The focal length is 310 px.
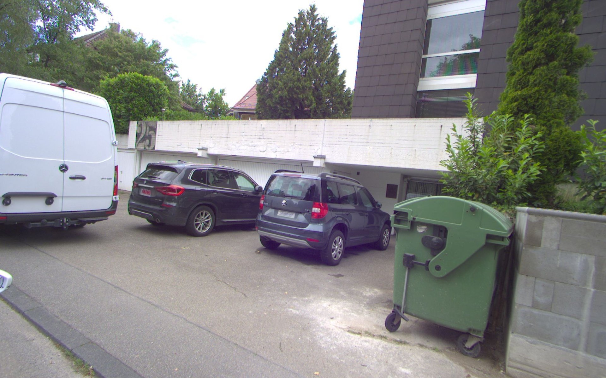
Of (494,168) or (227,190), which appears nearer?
(494,168)

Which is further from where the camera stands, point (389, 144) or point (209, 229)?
point (389, 144)

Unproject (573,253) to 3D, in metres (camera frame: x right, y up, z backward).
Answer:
(2.17, -0.44, -2.51)

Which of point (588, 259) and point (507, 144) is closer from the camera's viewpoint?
point (588, 259)

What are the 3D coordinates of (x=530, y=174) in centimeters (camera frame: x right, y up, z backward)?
(279, 28, -385)

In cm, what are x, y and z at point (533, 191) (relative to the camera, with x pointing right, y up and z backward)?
(316, 8, -428)

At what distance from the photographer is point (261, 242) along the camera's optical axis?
263 inches

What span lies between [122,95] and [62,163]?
40.2ft

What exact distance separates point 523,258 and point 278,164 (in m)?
9.36

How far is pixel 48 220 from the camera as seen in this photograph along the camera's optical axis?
16.4ft

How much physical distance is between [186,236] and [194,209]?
666 millimetres

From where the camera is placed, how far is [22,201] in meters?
4.80

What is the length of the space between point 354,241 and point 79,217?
17.0ft

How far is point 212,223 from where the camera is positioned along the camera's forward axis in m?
7.42

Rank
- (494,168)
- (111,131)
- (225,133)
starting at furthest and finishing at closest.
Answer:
(225,133)
(111,131)
(494,168)

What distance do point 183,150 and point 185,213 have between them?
7.45 metres

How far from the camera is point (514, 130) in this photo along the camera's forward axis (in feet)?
14.6

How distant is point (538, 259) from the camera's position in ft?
8.62

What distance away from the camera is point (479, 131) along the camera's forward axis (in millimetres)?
4501

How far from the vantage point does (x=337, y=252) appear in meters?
5.89

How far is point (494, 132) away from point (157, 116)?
15.8 metres

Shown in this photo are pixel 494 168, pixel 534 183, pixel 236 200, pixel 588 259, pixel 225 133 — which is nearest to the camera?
pixel 588 259

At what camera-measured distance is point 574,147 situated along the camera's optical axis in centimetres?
396
